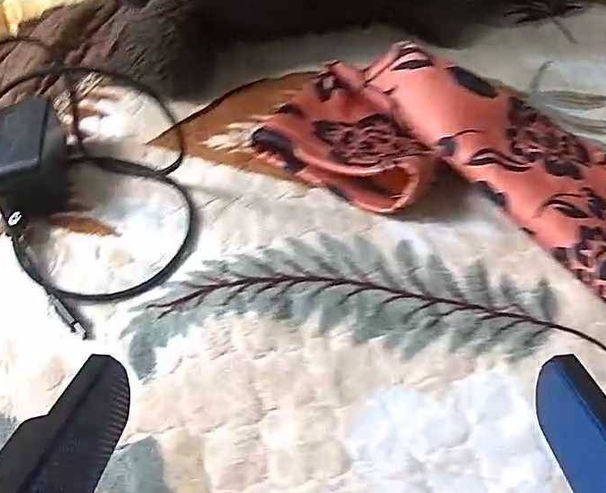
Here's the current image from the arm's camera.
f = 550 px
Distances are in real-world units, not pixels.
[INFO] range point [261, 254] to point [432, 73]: 14.8 centimetres
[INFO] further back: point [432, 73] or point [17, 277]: point [432, 73]
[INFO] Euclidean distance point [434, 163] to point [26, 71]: 30.1 centimetres
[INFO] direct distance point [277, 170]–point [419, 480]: 19.2 centimetres
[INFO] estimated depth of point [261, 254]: 28.5 centimetres
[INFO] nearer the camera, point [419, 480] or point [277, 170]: point [419, 480]
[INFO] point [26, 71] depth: 35.9 centimetres
